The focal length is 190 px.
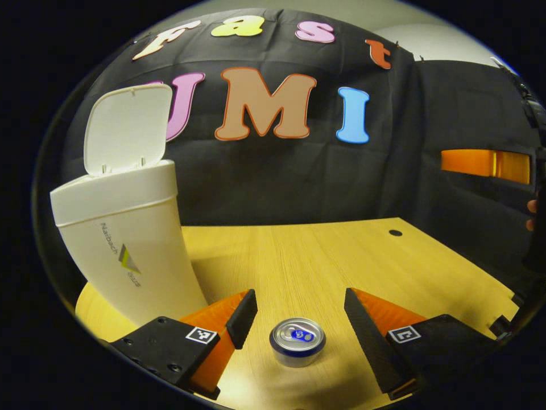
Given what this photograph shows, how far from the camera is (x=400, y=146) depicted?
22.01 inches

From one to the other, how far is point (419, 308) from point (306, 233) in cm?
44.3

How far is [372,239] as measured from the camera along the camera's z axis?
0.522m

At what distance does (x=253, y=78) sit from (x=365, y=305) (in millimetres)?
653

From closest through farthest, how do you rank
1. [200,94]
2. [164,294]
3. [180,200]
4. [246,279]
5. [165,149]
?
[164,294] < [246,279] < [200,94] < [165,149] < [180,200]

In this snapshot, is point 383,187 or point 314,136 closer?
point 314,136

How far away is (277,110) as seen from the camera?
0.517 metres

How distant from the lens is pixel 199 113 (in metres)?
0.483

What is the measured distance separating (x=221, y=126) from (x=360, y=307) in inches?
23.57

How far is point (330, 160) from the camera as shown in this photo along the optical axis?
1.967 feet

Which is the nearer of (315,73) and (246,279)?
(246,279)

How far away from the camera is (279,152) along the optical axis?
578 mm

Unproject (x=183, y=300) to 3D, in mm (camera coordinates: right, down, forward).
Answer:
(-146, 163, 216)

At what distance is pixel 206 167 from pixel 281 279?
17.91 inches

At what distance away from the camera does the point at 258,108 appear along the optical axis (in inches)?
19.78

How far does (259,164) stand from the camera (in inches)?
23.18

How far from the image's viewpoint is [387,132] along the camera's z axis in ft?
1.806

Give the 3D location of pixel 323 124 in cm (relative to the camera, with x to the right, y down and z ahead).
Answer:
(16.4, -31.9, 54.8)

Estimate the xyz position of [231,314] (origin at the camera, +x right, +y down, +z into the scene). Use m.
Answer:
(-0.032, 0.082, 0.097)

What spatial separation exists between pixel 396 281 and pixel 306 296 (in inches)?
8.59

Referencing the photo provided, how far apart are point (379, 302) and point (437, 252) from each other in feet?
1.833

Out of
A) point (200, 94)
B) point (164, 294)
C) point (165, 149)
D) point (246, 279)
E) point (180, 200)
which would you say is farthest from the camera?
point (180, 200)
